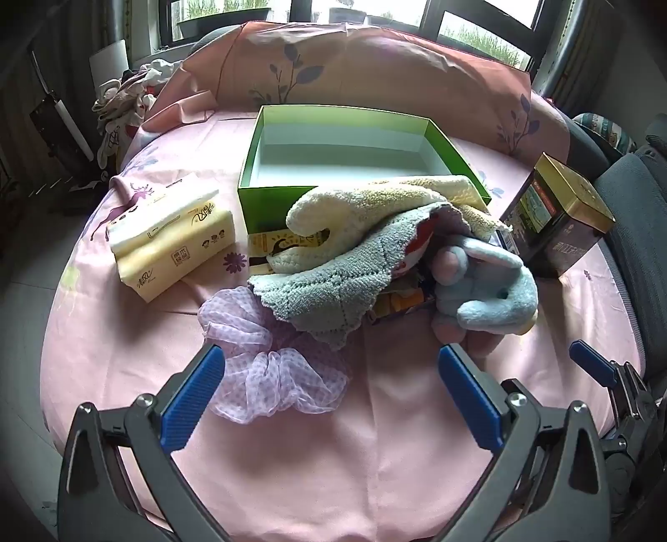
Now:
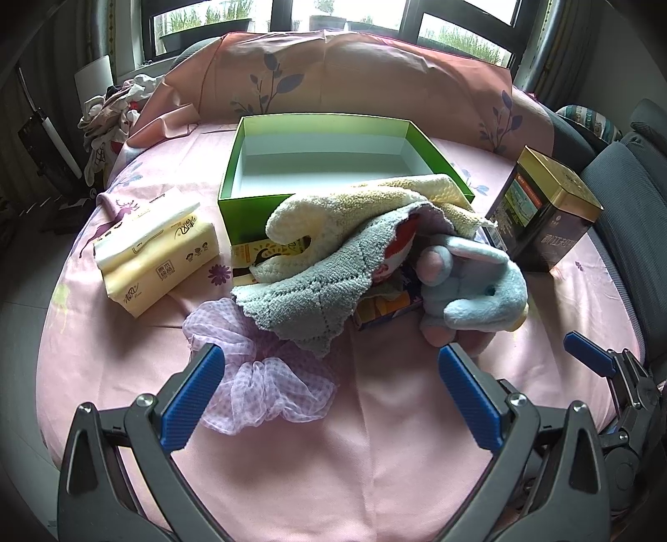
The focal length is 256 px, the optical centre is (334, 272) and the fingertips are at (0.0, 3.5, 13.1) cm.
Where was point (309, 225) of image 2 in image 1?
[330, 219]
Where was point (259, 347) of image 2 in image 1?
[274, 337]
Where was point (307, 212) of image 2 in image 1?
[330, 206]
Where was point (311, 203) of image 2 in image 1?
[334, 197]
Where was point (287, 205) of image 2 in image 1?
[309, 198]
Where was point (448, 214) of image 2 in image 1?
[466, 216]
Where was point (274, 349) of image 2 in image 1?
[290, 339]
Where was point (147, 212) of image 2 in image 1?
[164, 197]
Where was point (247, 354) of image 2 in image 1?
[263, 344]
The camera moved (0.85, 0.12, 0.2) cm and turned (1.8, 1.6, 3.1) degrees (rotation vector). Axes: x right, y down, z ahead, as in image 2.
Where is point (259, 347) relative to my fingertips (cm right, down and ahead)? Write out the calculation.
Match in image 1: (274, 337)
Lens distortion: too large to triangulate
Estimated depth ≈ 16.7 cm
Right of the camera ≈ -5.2 cm
Down from the camera ≈ 5.2 cm
Offset = (right, down, depth) - fingertips = (-5.2, 5.2, 16.7) - (0.0, 3.5, 13.1) = (-5.2, 1.7, 3.6) cm
If I closed now, would that point be between the fingertips? no
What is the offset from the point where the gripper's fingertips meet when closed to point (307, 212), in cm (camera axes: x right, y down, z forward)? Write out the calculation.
Match in image 1: (330, 206)
Lens distortion: small
Corrected for the turn = (330, 206) rotated by (-1.8, -1.6, -3.1) degrees = (320, 215)
Disparity in x = 320 - 307 = 13 px
Pixels from centre = 320 - 334 = -14 px
Depth = (focal length · move right - pixels from centre · move ahead) / disparity = (256 · 0.85 - (-14) · 0.2) / 13 = (217.6 - (-2.8)) / 13 = 220.4 / 13 = 17.0 cm
Right of the camera = (x - centre x) · depth / focal length = (307 - 334) · 17.0 / 256 = -1.8 cm
Down from the camera = (y - centre y) · depth / focal length = (212 - 272) · 17.0 / 256 = -4.0 cm
Offset = (right, down, depth) - fingertips = (-1.8, -4.0, 17.0) - (0.0, 3.5, 13.1) = (-1.8, -7.5, 3.9) cm
If I closed now, would that point be between the fingertips? no
